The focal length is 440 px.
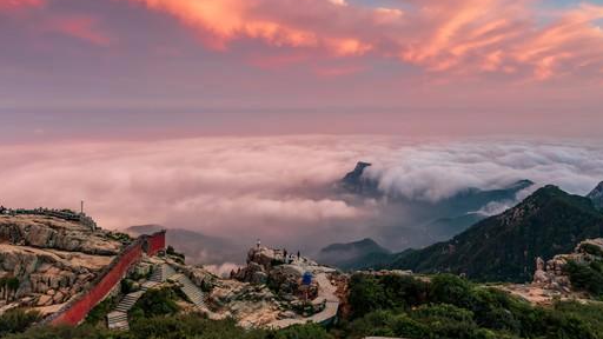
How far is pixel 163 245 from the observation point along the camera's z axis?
43.4 meters

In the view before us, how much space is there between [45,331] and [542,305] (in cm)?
3379

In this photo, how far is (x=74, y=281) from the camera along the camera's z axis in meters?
33.9

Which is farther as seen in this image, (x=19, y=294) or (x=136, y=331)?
(x=19, y=294)

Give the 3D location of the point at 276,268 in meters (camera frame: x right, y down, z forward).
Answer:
(-2.28, 8.84, 38.55)

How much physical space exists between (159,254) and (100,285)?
10.2 meters

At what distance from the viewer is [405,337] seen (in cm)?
2181

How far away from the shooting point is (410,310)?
2822cm

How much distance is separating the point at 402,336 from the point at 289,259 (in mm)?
21546

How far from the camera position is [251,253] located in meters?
43.4

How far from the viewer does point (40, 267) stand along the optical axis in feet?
115

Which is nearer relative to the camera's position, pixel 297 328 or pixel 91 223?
pixel 297 328

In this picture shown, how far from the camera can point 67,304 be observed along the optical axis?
2752cm

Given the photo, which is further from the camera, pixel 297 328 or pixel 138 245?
pixel 138 245

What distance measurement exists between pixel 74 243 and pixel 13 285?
703cm

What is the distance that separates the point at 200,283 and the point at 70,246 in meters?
14.0

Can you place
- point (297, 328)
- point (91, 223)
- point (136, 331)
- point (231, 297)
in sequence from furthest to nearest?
point (91, 223)
point (231, 297)
point (136, 331)
point (297, 328)

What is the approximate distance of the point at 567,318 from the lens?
28491 mm

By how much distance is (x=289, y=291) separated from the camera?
3588 cm

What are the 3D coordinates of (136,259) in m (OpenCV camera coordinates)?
(-14.08, 7.69, 36.41)

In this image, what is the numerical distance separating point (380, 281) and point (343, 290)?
10.2ft

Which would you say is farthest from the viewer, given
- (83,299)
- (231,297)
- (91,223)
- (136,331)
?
(91,223)

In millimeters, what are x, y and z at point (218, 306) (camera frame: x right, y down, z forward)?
(-6339, 10461, 32874)
